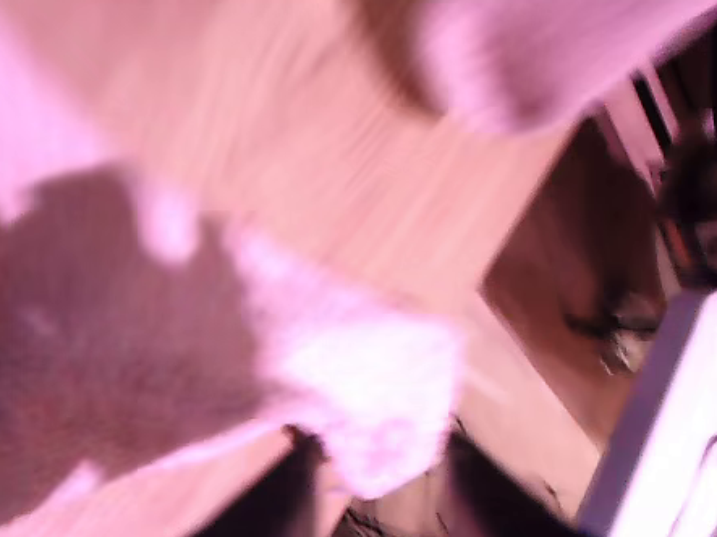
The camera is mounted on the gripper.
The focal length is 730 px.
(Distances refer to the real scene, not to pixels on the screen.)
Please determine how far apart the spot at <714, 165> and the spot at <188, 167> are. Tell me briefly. That's roughly 48.5 inches.
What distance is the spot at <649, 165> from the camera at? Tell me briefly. The camera is 63.1 inches from the spot at <649, 165>.
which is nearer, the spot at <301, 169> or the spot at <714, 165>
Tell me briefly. Should be the spot at <301, 169>.
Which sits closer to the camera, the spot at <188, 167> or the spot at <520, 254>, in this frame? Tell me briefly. Pretty sure it's the spot at <188, 167>.
